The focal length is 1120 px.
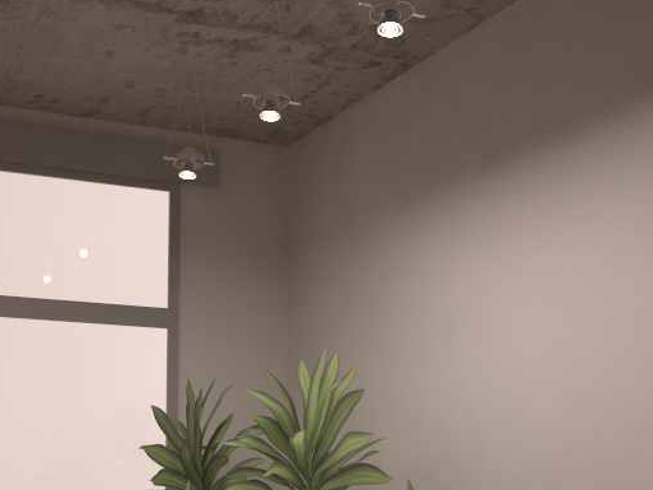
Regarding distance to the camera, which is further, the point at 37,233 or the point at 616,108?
the point at 37,233

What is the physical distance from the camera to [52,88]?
5.11m

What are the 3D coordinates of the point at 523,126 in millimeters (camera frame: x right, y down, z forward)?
(708, -419, 4217)

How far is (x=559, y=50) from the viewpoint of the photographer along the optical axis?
409 centimetres

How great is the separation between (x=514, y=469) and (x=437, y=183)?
4.13 feet

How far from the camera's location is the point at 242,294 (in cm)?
570

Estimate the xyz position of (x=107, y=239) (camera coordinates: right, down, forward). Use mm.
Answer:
(-1058, -26, 5414)

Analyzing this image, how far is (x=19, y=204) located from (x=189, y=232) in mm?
855

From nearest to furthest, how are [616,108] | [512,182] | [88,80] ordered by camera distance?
1. [616,108]
2. [512,182]
3. [88,80]

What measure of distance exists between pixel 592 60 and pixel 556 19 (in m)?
0.27

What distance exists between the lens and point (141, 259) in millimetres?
5477

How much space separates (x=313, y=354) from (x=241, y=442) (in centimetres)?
154

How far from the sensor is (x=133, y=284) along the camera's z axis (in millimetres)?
5428

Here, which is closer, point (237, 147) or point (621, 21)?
point (621, 21)

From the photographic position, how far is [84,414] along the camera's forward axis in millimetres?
5181

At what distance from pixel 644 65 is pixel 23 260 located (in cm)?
290

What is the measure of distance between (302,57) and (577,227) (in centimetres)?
151

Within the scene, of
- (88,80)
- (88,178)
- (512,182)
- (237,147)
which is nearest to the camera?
(512,182)

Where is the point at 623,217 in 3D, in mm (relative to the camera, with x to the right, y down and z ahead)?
(940, -82, 3700)

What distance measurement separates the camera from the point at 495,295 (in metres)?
4.24

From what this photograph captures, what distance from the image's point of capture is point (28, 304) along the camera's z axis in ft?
16.9

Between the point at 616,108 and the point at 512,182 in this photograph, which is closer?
the point at 616,108

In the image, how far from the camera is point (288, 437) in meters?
3.90
